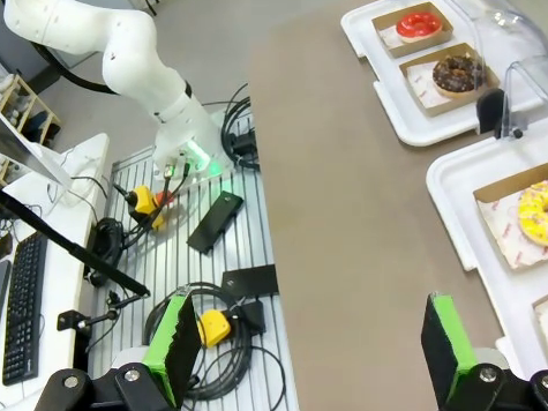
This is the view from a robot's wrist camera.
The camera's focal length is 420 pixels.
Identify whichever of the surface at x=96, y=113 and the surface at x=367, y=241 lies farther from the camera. The surface at x=96, y=113.
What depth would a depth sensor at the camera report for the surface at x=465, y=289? ~48.8 cm.
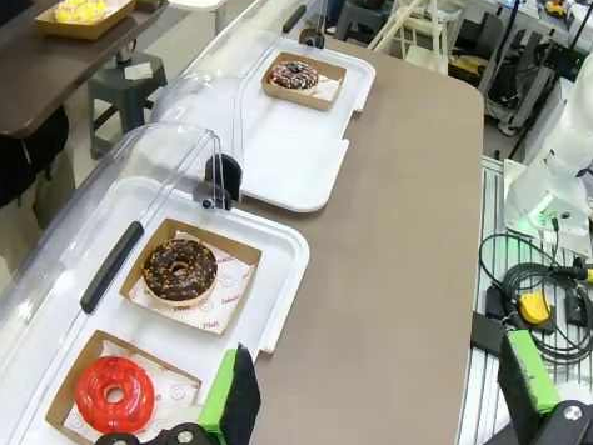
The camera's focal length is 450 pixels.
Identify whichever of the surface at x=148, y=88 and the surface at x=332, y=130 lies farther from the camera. The surface at x=148, y=88.
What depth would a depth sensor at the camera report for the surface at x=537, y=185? ~87.7 cm.
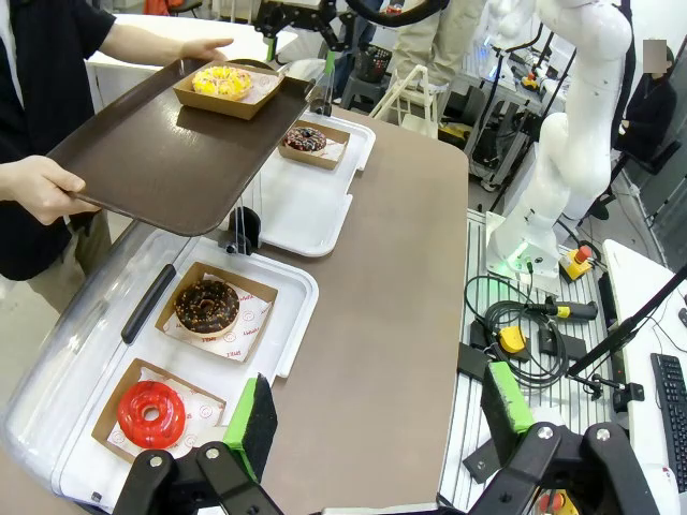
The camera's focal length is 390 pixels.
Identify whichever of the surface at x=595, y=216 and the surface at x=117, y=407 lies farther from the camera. The surface at x=595, y=216.
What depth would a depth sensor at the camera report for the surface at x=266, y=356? ~53.5 cm.
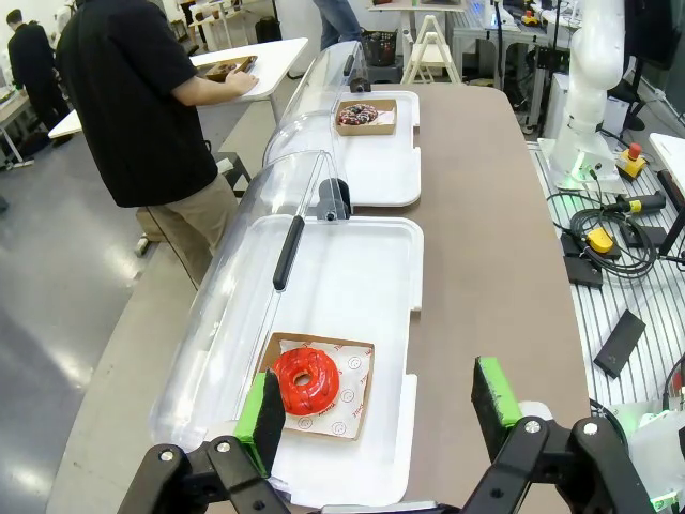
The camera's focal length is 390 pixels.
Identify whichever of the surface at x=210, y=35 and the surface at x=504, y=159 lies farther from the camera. The surface at x=210, y=35.
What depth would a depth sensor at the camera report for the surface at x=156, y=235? ~203.1 cm.
